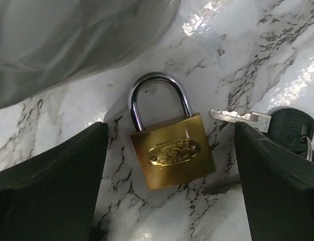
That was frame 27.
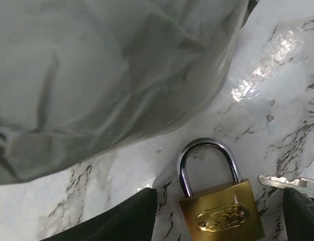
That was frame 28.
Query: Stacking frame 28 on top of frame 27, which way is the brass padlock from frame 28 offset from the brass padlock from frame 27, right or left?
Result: right
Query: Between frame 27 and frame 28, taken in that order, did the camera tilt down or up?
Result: up
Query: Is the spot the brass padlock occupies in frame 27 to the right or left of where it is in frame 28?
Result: left
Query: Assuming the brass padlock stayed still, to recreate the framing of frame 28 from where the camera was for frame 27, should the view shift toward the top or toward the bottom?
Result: toward the top
